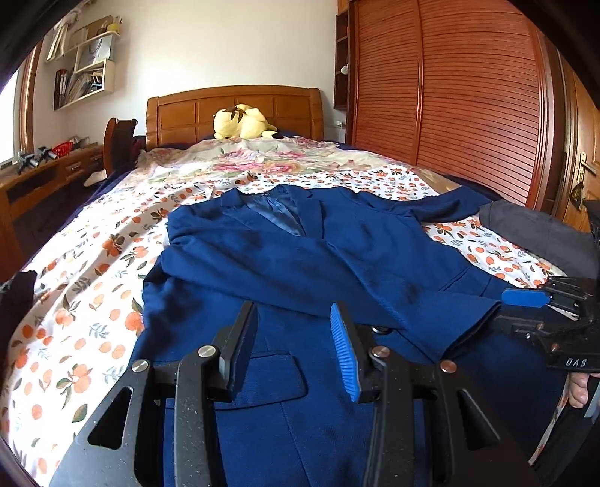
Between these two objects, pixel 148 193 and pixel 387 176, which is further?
pixel 387 176

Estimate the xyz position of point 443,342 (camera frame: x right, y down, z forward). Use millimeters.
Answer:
(120, 72, 149)

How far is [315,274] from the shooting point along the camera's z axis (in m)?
0.278

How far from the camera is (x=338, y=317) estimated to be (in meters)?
0.097

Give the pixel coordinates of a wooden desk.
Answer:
(45, 176)

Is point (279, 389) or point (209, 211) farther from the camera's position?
point (209, 211)

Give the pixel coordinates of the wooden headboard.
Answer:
(180, 112)

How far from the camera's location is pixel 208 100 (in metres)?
1.374

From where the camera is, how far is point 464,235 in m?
0.403

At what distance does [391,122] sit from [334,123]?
0.821 m

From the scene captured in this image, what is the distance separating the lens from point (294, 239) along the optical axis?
0.362 metres

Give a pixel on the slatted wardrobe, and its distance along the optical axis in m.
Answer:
(450, 93), 0.664 m

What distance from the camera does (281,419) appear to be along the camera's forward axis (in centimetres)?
12.2

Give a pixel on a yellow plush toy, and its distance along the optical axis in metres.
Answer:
(243, 121), 1.358 metres

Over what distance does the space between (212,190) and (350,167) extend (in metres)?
0.577

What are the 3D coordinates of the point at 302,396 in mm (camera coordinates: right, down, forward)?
(6, 100, 140)

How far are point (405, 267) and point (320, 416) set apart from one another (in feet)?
0.768

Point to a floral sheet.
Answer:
(93, 299)

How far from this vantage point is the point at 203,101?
1363 mm

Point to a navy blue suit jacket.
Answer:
(337, 255)

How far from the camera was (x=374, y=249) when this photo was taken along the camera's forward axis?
1.118ft

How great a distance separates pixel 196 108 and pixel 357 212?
1596 millimetres

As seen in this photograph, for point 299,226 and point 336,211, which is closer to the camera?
point 299,226
